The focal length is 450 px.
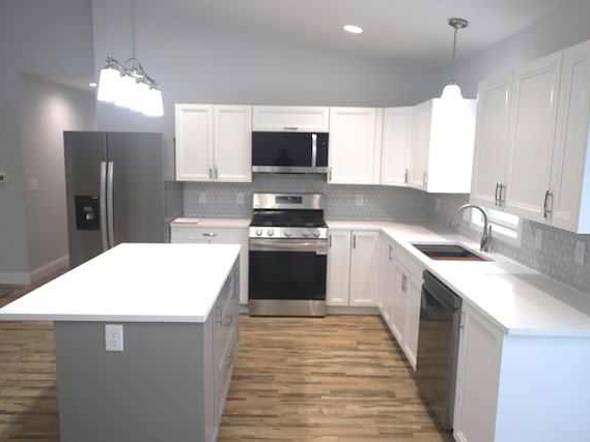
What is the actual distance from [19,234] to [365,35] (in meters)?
4.33

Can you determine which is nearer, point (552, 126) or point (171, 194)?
point (552, 126)

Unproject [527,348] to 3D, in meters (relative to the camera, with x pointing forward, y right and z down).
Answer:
(1.84, 0.95, 0.52)

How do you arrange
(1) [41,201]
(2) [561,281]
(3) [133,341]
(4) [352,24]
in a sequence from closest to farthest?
(3) [133,341], (2) [561,281], (4) [352,24], (1) [41,201]

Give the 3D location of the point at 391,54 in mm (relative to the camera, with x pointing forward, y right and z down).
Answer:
(4351, 937, -1624)

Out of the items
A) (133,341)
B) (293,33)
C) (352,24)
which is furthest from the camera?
(293,33)

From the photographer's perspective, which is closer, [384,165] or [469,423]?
[469,423]

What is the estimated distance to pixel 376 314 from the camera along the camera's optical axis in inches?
177

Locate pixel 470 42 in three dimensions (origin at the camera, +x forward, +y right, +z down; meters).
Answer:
(3.47, 1.35, -1.38)

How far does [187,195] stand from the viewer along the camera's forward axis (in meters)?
4.82

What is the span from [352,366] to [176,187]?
248cm

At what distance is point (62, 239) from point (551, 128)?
5.75 meters

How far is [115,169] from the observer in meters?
4.07

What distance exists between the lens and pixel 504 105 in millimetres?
2534

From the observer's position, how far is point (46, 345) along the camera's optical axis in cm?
360

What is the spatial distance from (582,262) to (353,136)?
2507 mm

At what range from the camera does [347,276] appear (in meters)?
4.36

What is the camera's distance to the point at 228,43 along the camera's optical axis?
462cm

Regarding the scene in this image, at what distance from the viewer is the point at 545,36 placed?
2701mm

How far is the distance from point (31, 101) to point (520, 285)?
5322 mm

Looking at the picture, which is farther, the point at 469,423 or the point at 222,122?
the point at 222,122

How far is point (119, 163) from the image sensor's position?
406cm

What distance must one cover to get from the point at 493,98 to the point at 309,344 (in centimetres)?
232
